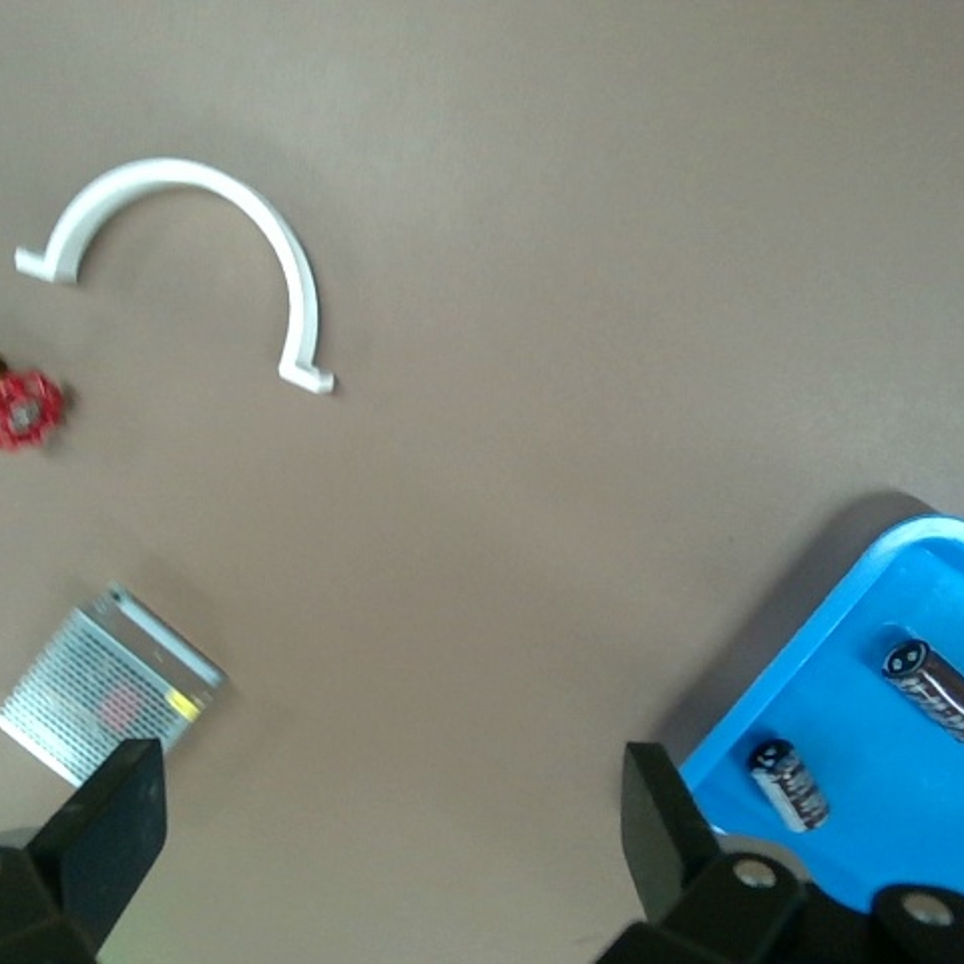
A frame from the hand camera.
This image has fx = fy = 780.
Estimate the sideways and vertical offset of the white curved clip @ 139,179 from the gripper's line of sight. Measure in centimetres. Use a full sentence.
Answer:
Aligning the claw with the white curved clip @ 139,179 in the gripper's frame takes 16.2 centimetres to the left and 21.4 centimetres up.
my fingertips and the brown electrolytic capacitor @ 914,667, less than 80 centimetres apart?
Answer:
yes
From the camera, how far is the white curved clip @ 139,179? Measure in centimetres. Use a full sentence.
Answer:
Looking through the camera, the white curved clip @ 139,179 is about 43.9 centimetres away.
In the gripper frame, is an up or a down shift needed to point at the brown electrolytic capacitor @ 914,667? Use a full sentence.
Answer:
For pointing at the brown electrolytic capacitor @ 914,667, the required vertical shift in the end effector's frame is down.
